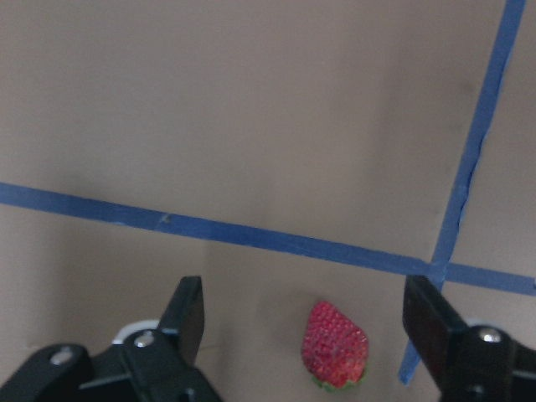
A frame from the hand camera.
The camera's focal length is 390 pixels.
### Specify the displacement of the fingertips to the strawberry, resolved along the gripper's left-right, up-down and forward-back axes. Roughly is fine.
Right: 2 centimeters / down: 3 centimeters / forward: 1 centimeter

